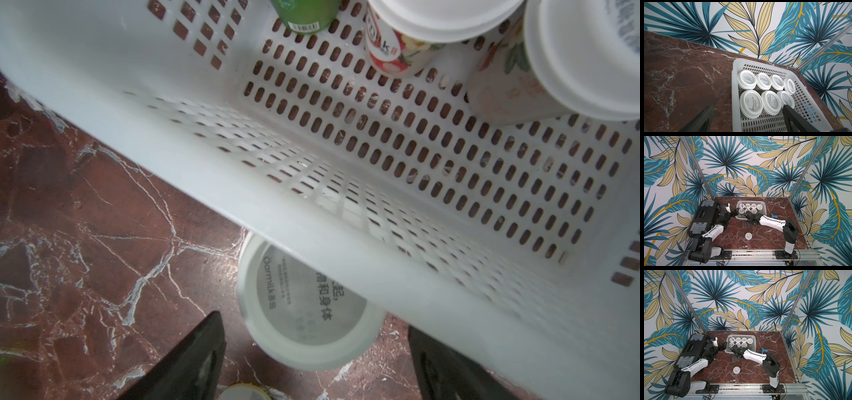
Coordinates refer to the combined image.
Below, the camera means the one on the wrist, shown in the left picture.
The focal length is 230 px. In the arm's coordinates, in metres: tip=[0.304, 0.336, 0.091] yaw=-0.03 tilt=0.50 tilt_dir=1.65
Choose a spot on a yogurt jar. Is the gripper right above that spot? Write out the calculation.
Yogurt jar: pixel (298, 301)
Spot straight below the gripper: (317, 312)
Error right in the image: about -0.009 m
Error up in the image: about 0.005 m
Image right, in the arm's axes = (cos(yaw), sin(yaw)) = (cos(-0.03), sin(-0.03)) = (1.000, -0.030)
Image up, in the arm's axes = (-sin(yaw), cos(yaw)) = (0.030, 1.000)
Move = error right * image right + error up * image up = -0.009 * (1.000, -0.030) + 0.005 * (0.030, 1.000) = (-0.009, 0.005) m
New position = tip + move = (0.304, 0.336) + (-0.009, 0.005) = (0.295, 0.341) m
Distance to move = sqrt((-0.009)^2 + 0.005^2) = 0.010 m
Lined up (within 0.02 m)? 0.010 < 0.02, so yes
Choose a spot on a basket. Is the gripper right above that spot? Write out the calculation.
Basket: pixel (312, 221)
Spot straight below the gripper: (317, 312)
Error right in the image: about 0.000 m
Error up in the image: about 0.043 m
Image right, in the arm's axes = (cos(yaw), sin(yaw)) = (cos(-0.03), sin(-0.03)) = (1.000, -0.030)
Image up, in the arm's axes = (-sin(yaw), cos(yaw)) = (0.030, 1.000)
Move = error right * image right + error up * image up = 0.000 * (1.000, -0.030) + 0.043 * (0.030, 1.000) = (0.001, 0.043) m
New position = tip + move = (0.304, 0.336) + (0.001, 0.043) = (0.305, 0.379) m
Distance to move = sqrt(0.001^2 + 0.043^2) = 0.043 m
Lined up (within 0.02 m)? 0.043 >= 0.02, so no
